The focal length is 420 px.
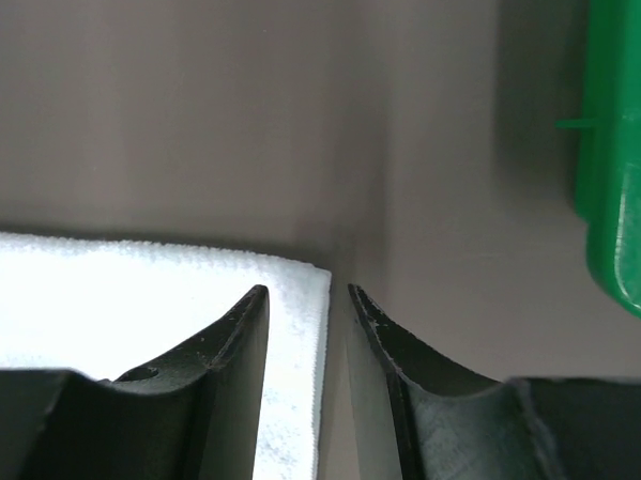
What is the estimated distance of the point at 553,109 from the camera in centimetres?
15.0

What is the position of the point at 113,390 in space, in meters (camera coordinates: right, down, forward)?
(-0.020, 0.014, 0.039)

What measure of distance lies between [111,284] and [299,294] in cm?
9.2

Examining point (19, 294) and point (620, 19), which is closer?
point (620, 19)

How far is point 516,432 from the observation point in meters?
0.034

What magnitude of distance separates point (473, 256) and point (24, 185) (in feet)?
0.677

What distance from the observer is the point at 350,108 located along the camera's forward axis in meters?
0.162

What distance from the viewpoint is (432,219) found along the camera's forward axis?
0.548 feet

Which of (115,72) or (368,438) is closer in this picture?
(368,438)

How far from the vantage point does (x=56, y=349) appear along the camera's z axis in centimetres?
21.5

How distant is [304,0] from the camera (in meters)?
0.155

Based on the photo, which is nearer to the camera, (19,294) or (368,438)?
(368,438)

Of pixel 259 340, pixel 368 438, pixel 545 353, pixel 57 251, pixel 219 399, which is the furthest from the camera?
pixel 57 251

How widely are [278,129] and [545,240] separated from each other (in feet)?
0.370

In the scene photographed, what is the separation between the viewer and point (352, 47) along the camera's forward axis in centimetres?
15.6

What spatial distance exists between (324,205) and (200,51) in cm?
7.9

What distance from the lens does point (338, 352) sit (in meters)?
0.188

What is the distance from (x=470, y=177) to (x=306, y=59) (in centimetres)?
7.8

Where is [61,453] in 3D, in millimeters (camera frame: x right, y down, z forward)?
(-20, 16, 32)

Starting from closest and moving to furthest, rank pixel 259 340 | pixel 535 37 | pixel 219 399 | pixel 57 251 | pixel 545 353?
1. pixel 219 399
2. pixel 259 340
3. pixel 535 37
4. pixel 545 353
5. pixel 57 251

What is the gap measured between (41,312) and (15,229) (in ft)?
0.144

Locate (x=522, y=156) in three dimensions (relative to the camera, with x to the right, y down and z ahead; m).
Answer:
(0.075, -0.031, 0.156)

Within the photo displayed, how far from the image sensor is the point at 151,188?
0.605 feet
